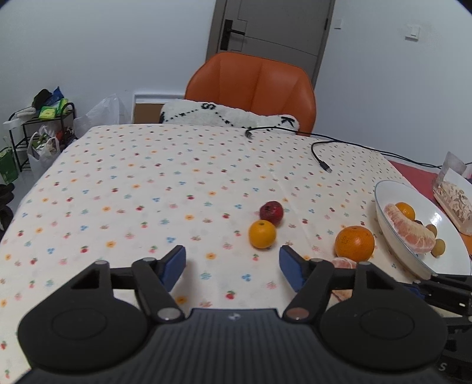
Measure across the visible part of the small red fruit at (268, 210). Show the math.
Real size ≈ 2.4 cm
Edges: (261, 207), (282, 216)
Size in pixels = √((282 − 261)² + (216 − 207)²) = 23 px
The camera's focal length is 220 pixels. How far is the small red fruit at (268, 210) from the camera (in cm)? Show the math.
Distance from the camera = focal length × real size / size in pixels = 220 × 2.4 / 23 = 23.0 cm
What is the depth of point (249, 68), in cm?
73.3
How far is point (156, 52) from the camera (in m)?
1.207
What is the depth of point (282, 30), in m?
1.236
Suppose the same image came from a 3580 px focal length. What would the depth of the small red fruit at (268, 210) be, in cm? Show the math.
Distance from the camera = focal length × real size / size in pixels = 3580 × 2.4 / 23 = 373.6 cm
